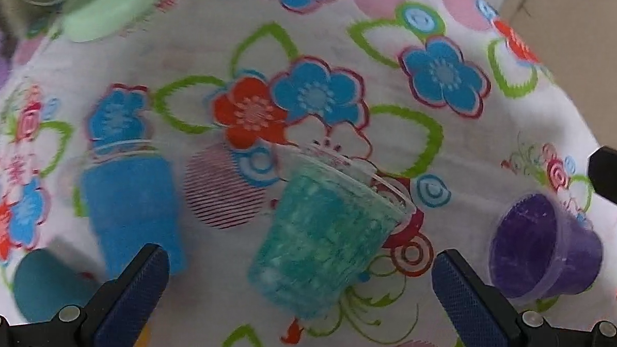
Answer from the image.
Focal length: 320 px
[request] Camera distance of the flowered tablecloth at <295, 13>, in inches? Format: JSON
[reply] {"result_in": 10.9}
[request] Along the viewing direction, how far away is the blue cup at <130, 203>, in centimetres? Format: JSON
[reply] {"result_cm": 16.0}
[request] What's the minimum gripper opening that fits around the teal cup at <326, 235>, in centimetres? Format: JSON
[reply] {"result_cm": 5.9}
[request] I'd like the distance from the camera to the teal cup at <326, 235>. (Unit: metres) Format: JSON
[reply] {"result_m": 0.147}
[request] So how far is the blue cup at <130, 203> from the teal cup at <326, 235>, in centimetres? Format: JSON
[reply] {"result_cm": 11.0}
